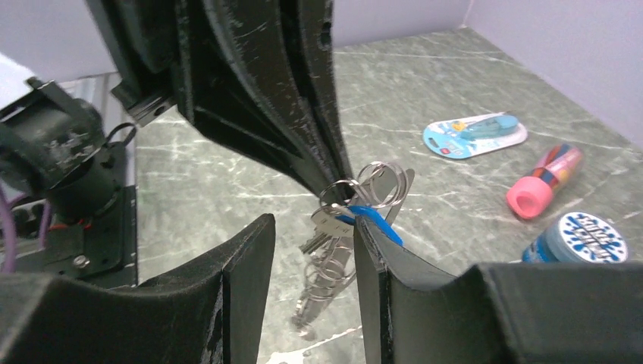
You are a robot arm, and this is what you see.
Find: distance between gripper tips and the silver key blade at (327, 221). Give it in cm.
~1.4 centimetres
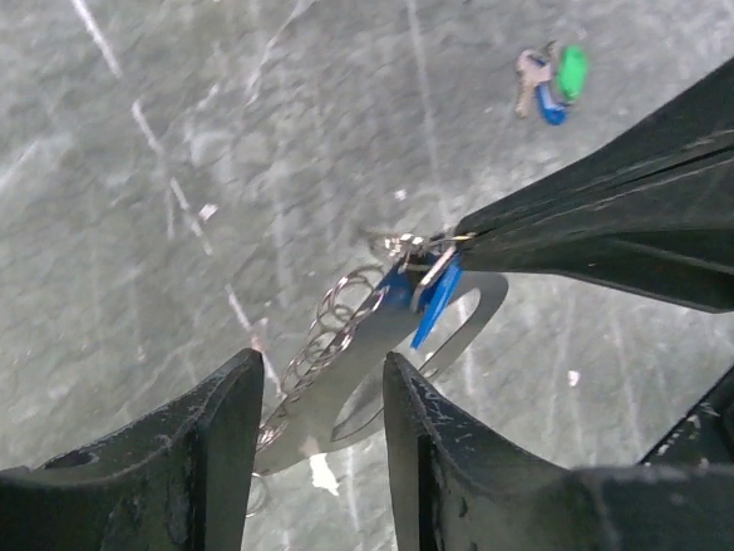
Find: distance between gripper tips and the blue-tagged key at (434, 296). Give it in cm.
~4.1 centimetres
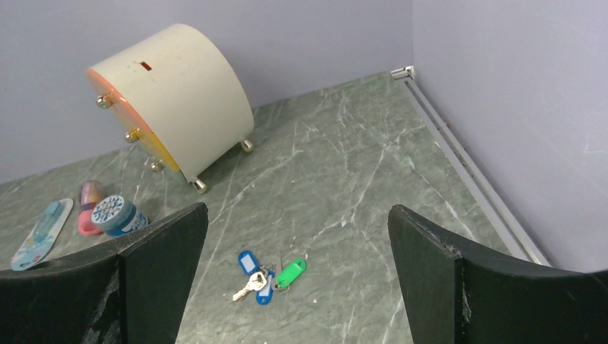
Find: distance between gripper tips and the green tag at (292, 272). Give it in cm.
~31.4 centimetres
